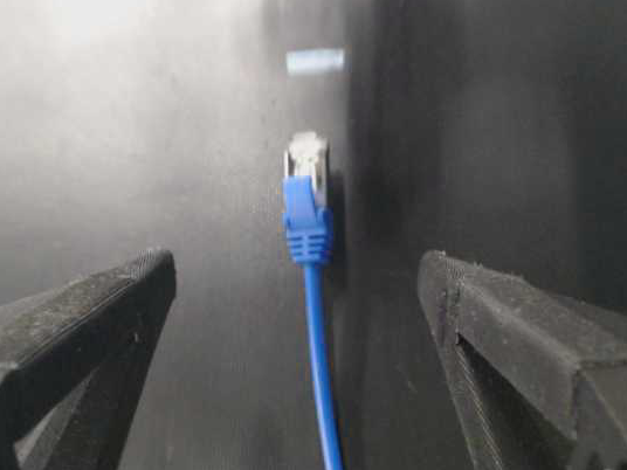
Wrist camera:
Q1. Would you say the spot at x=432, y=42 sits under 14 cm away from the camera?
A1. no

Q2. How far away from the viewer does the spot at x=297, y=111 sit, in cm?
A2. The depth is 22.4 cm.

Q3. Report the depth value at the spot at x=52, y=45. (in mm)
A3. Around 238 mm.

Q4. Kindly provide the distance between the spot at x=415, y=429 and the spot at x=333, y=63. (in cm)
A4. It comes to 10.8 cm.

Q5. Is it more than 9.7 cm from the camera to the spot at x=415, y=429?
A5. yes

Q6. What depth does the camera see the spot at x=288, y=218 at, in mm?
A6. Looks like 200 mm.

